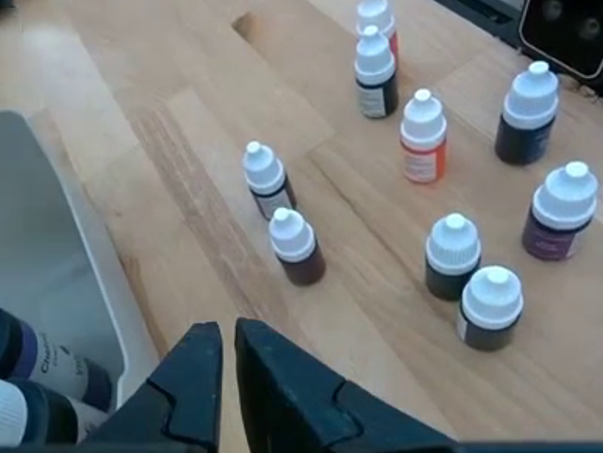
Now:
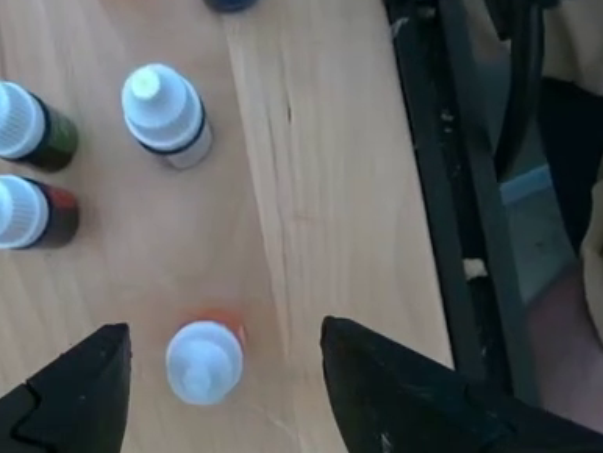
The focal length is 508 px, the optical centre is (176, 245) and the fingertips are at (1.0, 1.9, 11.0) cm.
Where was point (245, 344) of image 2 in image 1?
out of view
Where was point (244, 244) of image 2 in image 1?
out of view
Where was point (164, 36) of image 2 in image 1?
[493, 192]
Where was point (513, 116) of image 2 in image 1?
out of view
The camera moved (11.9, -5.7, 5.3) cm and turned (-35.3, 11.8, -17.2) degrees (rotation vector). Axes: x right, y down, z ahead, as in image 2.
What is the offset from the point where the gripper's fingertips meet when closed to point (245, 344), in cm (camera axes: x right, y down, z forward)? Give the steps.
Match in image 1: out of view, so can't triangulate
Depth by eye ≈ 14.5 cm
Right of the camera = (x - centre x) · depth / focal length = (245 - 176) · 14.5 / 508 = 2.0 cm
Down from the camera = (y - centre y) · depth / focal length = (344 - 245) · 14.5 / 508 = 2.8 cm
Offset = (right, down, depth) - fingertips = (2.0, 2.8, 14.5) - (1.0, 1.9, 11.0) = (1.0, 0.9, 3.5) cm
Is that point where the fingertips would close? no
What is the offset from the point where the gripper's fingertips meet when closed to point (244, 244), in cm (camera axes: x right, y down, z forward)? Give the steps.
Match in image 1: out of view, so can't triangulate
Depth by eye ≈ 14.6 cm
Right of the camera = (x - centre x) · depth / focal length = (244 - 176) · 14.6 / 508 = 2.0 cm
Down from the camera = (y - centre y) · depth / focal length = (244 - 245) · 14.6 / 508 = 0.0 cm
Offset = (right, down, depth) - fingertips = (2.0, 0.0, 14.6) - (1.0, 1.9, 11.0) = (1.0, -1.9, 3.6) cm
Is that point where the fingertips would close? no
